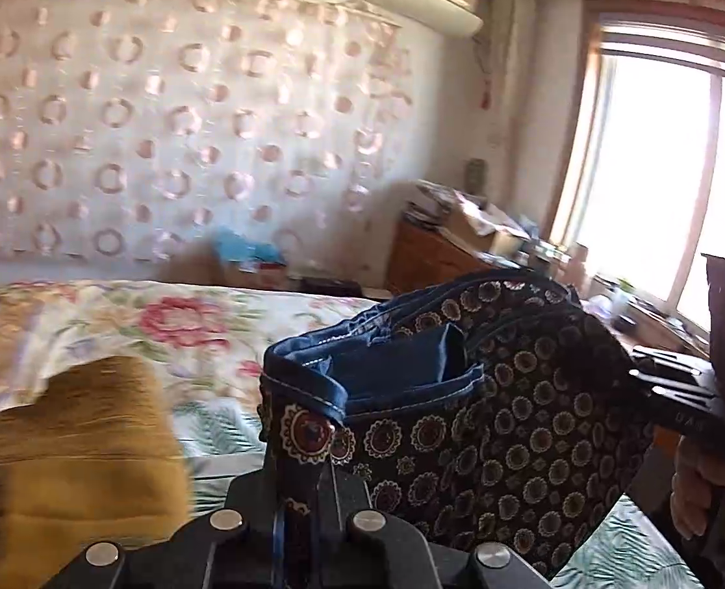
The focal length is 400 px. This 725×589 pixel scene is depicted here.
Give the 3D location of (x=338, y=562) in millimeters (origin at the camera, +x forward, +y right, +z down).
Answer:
(68, -3, 53)

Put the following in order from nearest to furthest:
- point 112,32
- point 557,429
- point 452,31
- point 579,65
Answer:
point 557,429, point 112,32, point 579,65, point 452,31

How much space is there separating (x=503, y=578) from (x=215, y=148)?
193.6 cm

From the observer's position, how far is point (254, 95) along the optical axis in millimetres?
1686

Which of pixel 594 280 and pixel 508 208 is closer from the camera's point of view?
pixel 594 280

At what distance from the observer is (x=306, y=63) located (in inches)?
68.00

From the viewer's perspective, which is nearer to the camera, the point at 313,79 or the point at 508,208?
the point at 313,79

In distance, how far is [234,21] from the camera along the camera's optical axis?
149.1cm

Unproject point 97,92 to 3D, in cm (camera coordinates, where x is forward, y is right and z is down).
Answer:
(133.1, -110.2, -94.9)

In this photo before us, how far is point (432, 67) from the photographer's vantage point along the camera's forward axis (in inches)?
80.11

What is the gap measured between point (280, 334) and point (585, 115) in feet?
6.086

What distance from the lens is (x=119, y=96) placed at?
4.560ft

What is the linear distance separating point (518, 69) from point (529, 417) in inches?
91.43

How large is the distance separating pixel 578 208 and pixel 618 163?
340mm

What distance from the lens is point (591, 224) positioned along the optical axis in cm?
178.4

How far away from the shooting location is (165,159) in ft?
5.282

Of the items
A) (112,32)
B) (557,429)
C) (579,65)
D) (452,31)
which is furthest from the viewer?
(452,31)

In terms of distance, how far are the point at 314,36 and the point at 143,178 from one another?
1077 millimetres

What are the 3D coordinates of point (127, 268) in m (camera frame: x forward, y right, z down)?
(1.695, -1.114, -0.153)

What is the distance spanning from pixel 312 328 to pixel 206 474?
0.938 meters

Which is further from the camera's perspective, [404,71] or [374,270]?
[374,270]

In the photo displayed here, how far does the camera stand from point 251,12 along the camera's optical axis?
1.509 metres

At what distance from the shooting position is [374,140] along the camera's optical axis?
6.676 ft
